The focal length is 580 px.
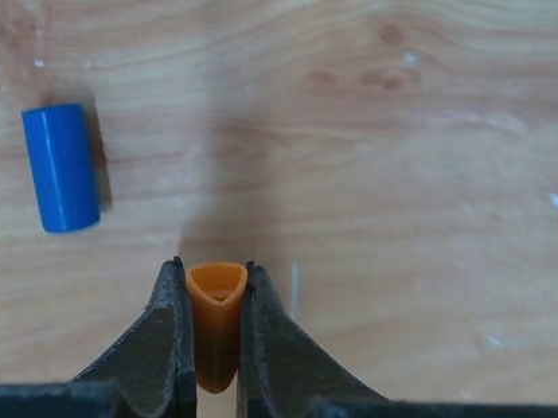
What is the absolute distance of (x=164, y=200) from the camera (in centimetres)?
15.3

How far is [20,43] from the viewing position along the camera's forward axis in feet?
0.468

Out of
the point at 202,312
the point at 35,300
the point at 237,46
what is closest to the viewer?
the point at 202,312

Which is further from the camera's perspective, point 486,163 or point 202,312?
point 486,163

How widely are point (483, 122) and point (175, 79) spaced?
0.076 m

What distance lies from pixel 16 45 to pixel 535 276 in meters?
0.145

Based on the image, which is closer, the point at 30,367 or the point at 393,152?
the point at 393,152

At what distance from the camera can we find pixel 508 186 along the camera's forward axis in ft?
0.486

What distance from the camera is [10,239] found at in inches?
6.20

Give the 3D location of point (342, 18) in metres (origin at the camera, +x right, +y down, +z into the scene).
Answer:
(0.015, -0.045, 0.139)

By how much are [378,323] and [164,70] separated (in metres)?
0.087

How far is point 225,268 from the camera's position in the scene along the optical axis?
0.455ft

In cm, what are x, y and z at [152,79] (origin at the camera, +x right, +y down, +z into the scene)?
(-3.2, -3.2, 14.4)

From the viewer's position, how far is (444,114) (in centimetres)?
14.4

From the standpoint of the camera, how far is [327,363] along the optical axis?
0.088m

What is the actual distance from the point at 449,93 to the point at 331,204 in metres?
0.039

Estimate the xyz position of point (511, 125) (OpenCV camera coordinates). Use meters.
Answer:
(0.055, -0.020, 0.144)

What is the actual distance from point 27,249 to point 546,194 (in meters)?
0.137

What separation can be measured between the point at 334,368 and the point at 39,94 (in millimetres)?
107

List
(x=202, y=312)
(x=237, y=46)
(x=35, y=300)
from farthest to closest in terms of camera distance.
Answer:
1. (x=35, y=300)
2. (x=237, y=46)
3. (x=202, y=312)

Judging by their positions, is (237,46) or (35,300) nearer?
(237,46)

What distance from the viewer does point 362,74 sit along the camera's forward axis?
0.142 meters

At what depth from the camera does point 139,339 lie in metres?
0.094
